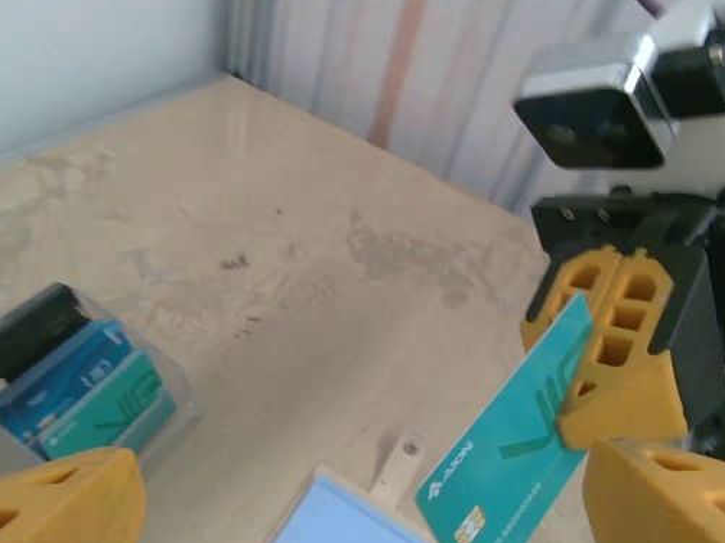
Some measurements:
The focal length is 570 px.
Relative to the jaws and in their own frame, the teal credit card at (488, 494) is 37 millimetres to the right, 57 millimetres down and 44 millimetres forward.
